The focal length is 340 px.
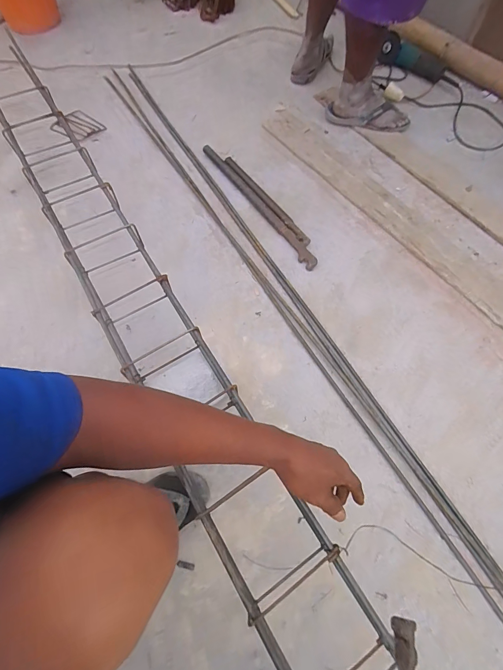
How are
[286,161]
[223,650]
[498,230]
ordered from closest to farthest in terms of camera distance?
[223,650] < [498,230] < [286,161]

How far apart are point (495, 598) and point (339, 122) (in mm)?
1389

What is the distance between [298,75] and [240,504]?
1429 mm

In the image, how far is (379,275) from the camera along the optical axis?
36.58 inches

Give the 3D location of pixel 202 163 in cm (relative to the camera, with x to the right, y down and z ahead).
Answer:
(-17.2, -60.2, 118.7)

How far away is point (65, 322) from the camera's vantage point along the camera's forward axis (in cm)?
90.4

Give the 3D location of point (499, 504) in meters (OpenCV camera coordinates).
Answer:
(0.512, 0.350, 0.700)

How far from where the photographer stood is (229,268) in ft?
3.078

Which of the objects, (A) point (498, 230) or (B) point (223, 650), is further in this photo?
(A) point (498, 230)

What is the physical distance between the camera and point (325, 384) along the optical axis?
784 millimetres

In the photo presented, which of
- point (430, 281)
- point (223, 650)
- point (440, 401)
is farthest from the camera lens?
point (430, 281)

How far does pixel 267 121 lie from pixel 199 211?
442 millimetres

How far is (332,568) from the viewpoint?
639 millimetres

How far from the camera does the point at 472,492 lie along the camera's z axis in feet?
2.326

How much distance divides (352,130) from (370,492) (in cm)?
118.0

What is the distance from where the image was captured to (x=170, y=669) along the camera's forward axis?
0.581 meters

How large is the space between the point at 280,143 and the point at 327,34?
580 millimetres

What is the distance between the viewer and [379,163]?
1139 millimetres

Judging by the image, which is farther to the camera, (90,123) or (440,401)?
(90,123)

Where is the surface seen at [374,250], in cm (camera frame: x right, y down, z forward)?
(35.2, -24.2, 96.9)

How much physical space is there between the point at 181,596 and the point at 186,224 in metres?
0.918

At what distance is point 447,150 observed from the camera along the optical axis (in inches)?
46.07
